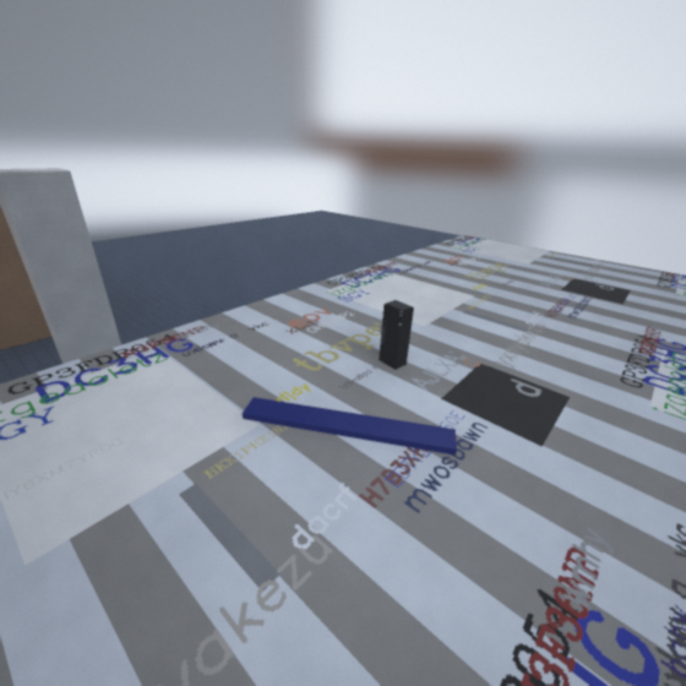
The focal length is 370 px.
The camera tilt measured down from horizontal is 29°.
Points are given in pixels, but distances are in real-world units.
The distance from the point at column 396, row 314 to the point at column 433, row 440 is 4 inches.
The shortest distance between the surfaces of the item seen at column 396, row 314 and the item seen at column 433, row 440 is 3 inches.
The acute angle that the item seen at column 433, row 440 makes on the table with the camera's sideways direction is 12°.
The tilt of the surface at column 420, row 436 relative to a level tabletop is 1°.
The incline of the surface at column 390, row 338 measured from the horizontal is 90°.
